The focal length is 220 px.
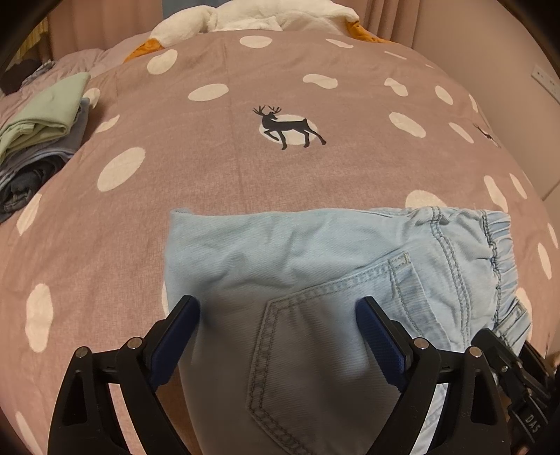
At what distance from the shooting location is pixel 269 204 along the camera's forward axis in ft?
0.540

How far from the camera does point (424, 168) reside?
0.204 metres

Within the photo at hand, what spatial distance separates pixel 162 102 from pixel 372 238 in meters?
0.365

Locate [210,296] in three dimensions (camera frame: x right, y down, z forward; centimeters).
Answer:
(-3.5, 2.9, 10.5)

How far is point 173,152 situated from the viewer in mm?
197

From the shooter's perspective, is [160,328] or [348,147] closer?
[160,328]

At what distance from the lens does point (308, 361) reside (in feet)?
0.308

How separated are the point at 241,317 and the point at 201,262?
34mm

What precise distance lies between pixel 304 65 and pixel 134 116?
1.075 ft

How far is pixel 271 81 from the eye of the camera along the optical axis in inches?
11.71

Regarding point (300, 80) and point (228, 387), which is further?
point (300, 80)

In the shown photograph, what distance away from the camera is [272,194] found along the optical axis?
0.170m

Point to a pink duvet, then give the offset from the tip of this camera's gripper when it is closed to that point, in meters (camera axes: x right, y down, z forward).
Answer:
(210, 147), offset (-0.071, -0.131, 0.070)

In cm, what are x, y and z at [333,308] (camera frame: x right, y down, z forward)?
(2.8, 3.5, 10.4)

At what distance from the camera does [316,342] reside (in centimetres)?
9.8

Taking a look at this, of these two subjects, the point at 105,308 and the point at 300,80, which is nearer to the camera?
the point at 105,308

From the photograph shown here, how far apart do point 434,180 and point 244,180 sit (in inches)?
8.26

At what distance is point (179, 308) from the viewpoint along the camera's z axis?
9.2 centimetres
